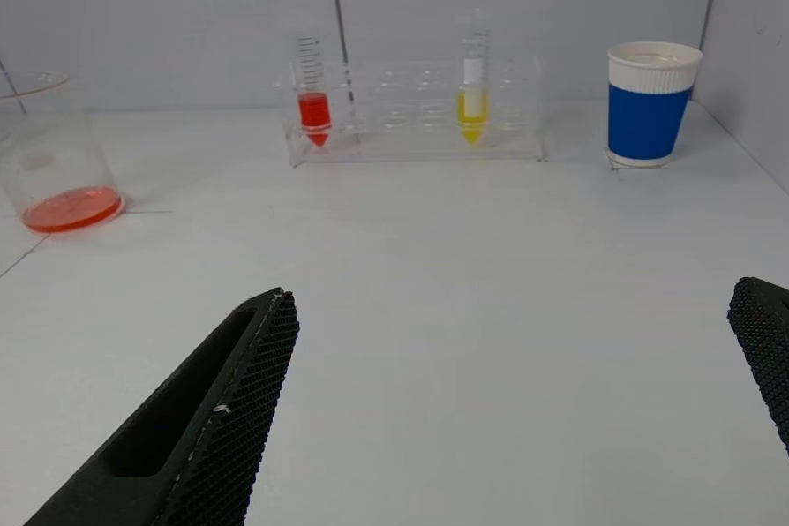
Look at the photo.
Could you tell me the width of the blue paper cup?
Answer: roughly 0.063 meters
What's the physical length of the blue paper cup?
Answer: around 0.108 meters
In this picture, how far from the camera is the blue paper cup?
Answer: The blue paper cup sits about 0.454 meters away.
